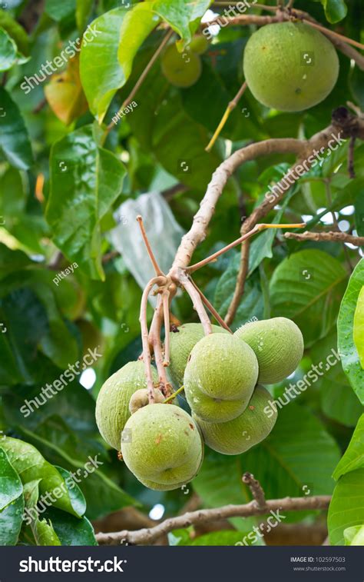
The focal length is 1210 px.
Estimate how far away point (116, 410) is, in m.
0.874
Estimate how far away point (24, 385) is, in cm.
139.6
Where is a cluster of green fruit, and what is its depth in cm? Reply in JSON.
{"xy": [206, 394], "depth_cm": 84.8}
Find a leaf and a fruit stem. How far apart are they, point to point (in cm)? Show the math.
Leaf: at (81, 196), depth ≈ 122.1 cm
Fruit stem: at (147, 335), depth ≈ 86.3 cm
Offset across the image ≈ 14.9 cm
Depth offset = 122.1 - 86.3 = 35.8 cm
Distance = √(offset across the image² + depth offset²) = √(14.9² + 35.8²) = 38.8 cm
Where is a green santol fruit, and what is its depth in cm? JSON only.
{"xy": [289, 66], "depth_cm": 110.5}
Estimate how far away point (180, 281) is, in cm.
89.2
